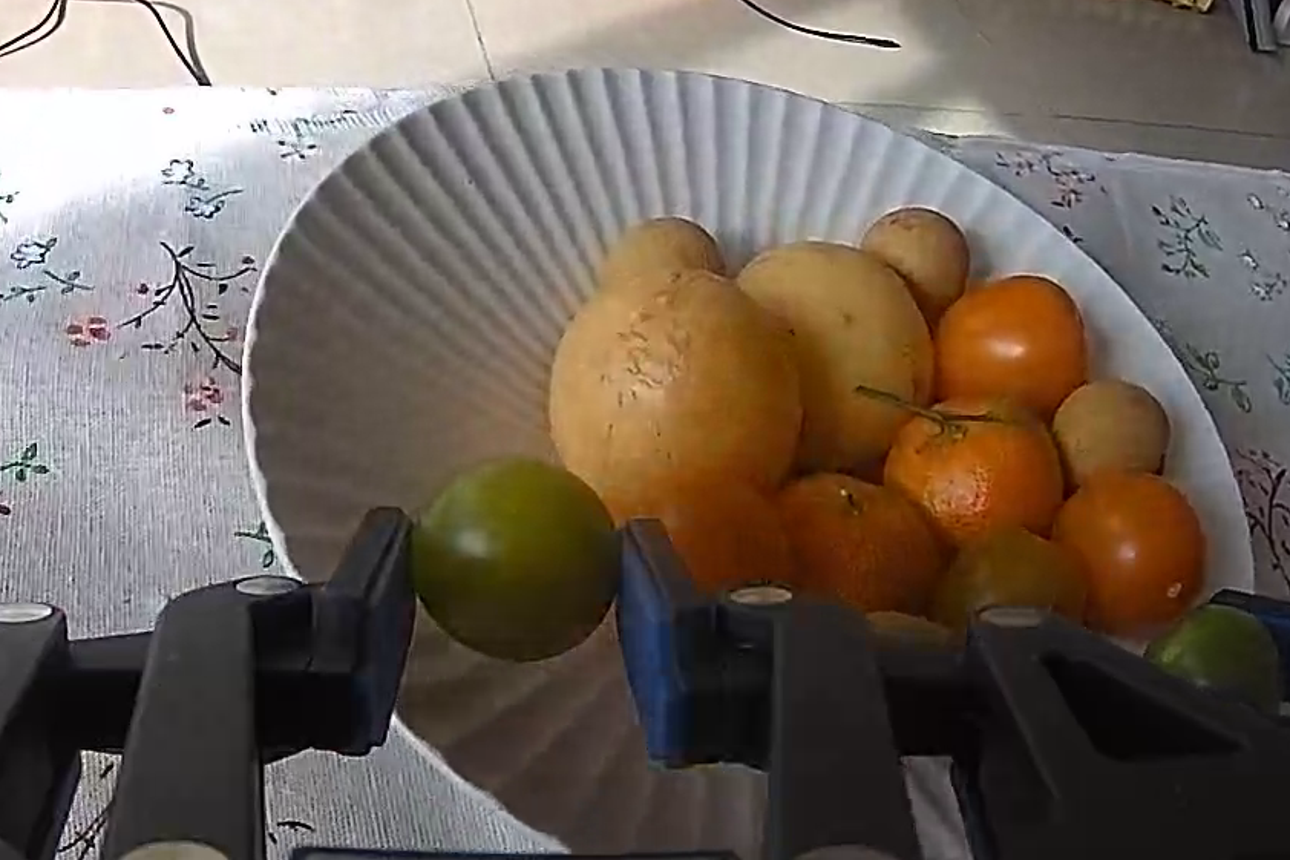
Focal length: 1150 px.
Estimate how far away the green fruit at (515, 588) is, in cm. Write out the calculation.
Physical size ≈ 2.6 cm
Edge pixels: (515, 457), (515, 663)
Size in pixels = 663 - 457 = 206 px
Distance = focal length · physical size / size in pixels = 1150 · 2.6 / 206 = 14.5 cm
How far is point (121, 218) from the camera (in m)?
0.263
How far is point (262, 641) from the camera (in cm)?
10.0
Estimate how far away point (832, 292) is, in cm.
22.7
